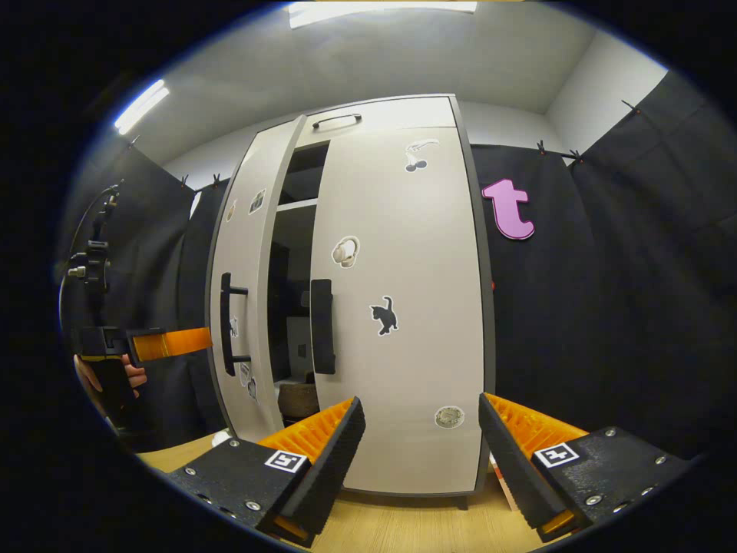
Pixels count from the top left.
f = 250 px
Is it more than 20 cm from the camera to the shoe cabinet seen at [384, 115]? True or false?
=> true
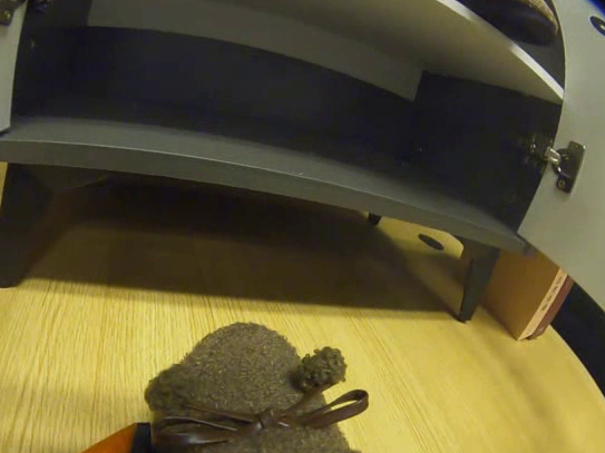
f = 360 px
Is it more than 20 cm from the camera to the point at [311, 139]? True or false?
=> true
